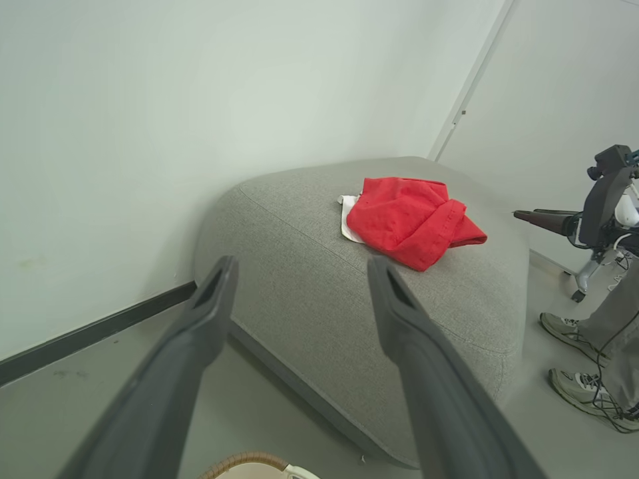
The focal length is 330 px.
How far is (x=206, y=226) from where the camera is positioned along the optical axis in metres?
0.591

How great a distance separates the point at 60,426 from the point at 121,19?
0.577m

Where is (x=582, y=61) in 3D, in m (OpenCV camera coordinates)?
(1.230, -0.836, 1.547)

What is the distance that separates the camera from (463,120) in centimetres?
189.0

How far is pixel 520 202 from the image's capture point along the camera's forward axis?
1.805 meters

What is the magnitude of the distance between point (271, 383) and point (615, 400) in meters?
0.955

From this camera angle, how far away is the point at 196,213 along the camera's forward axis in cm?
62.8

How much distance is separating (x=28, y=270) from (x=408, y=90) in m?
1.196

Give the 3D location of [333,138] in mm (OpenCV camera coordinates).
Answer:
(39, -281, 917)

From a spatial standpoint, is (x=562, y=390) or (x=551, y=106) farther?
(x=551, y=106)

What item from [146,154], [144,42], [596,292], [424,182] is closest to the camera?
[144,42]

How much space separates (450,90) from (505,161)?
0.508 meters

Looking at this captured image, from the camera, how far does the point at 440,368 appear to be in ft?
0.267

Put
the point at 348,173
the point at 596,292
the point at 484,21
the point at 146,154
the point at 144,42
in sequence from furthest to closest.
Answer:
the point at 596,292 → the point at 484,21 → the point at 348,173 → the point at 146,154 → the point at 144,42

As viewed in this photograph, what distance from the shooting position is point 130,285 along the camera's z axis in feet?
1.922

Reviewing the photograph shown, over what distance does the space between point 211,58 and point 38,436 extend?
623 mm

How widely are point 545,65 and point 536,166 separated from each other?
48.7cm

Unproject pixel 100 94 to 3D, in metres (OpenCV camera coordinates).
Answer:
(-0.271, -0.180, 0.385)

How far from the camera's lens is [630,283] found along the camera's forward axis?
1042 millimetres

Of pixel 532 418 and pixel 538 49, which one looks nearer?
pixel 532 418

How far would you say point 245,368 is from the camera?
0.658m

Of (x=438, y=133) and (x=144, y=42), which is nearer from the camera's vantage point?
(x=144, y=42)

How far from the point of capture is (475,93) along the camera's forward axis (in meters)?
1.826
